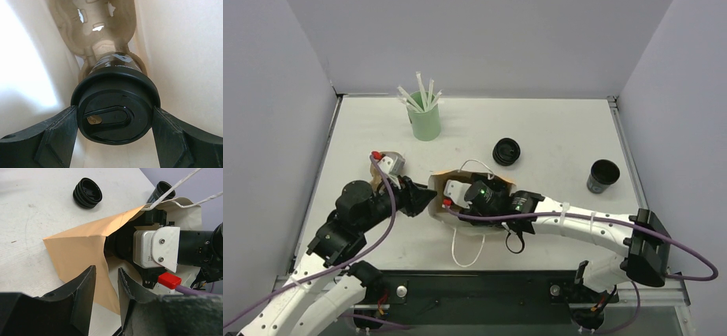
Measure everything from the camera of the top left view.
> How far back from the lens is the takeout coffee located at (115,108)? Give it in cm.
The takeout coffee located at (115,108) sits 13.3 centimeters from the camera.
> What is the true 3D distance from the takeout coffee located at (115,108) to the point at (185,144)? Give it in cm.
The Euclidean distance from the takeout coffee located at (115,108) to the point at (185,144) measures 6.8 centimeters.
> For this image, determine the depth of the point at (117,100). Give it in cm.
The camera sees the point at (117,100) at a depth of 13.0 centimeters.
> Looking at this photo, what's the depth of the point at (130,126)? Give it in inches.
From the lens, the point at (130,126) is about 5.6 inches away.
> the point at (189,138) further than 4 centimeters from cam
yes
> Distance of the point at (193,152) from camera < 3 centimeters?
no
